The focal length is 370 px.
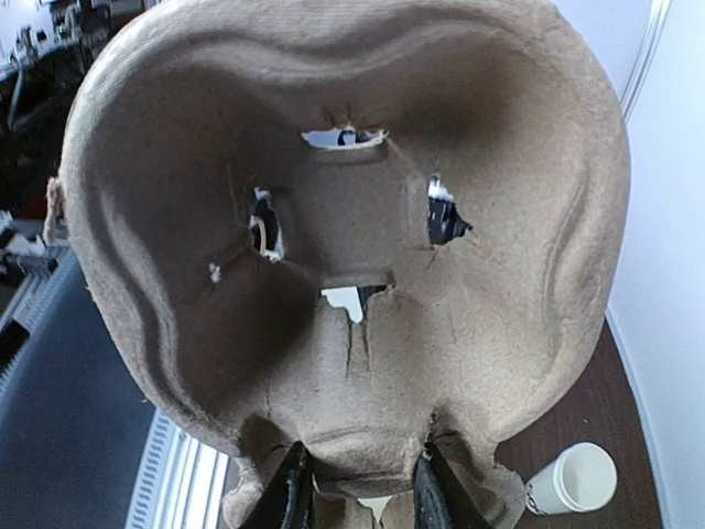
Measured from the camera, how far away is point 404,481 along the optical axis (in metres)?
0.08

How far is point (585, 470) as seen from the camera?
1.167 feet

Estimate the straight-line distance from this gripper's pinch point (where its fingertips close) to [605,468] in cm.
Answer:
45.7

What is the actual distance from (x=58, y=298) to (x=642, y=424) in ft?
3.81

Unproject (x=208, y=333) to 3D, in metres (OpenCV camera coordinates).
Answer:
(-0.035, 0.017, 0.081)

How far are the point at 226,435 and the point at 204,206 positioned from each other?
5.5cm

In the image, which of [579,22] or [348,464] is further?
[579,22]

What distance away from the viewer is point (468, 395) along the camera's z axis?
3.49 inches

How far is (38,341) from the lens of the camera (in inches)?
20.31

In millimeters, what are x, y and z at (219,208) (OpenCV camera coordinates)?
(-32, -12, 84)

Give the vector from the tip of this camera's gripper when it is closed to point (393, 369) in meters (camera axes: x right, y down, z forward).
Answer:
(0.008, -0.027, 0.002)

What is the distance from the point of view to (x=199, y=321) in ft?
0.26

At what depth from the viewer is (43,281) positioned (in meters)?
0.61

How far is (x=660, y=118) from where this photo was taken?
549mm

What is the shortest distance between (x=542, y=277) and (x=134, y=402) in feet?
1.98

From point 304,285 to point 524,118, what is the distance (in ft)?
0.25

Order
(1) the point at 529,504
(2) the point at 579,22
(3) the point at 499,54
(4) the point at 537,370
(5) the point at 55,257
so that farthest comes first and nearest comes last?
(5) the point at 55,257 → (2) the point at 579,22 → (1) the point at 529,504 → (4) the point at 537,370 → (3) the point at 499,54

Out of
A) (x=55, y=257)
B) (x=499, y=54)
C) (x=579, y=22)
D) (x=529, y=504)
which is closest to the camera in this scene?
(x=499, y=54)

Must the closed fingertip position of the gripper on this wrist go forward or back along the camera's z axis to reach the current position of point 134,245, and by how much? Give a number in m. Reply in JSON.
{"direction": "back", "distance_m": 0.030}

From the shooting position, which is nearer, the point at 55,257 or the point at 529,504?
the point at 529,504

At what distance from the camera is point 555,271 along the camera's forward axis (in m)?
0.07

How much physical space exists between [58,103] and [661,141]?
4.36 meters

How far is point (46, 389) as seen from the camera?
460 millimetres

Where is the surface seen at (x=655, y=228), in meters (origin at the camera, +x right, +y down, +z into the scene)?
(0.590, -0.066, 0.576)

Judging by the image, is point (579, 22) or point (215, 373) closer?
point (215, 373)

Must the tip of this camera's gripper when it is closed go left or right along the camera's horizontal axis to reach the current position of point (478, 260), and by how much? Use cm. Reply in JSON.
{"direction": "right", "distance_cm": 2.8}

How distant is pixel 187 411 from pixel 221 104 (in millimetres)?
69
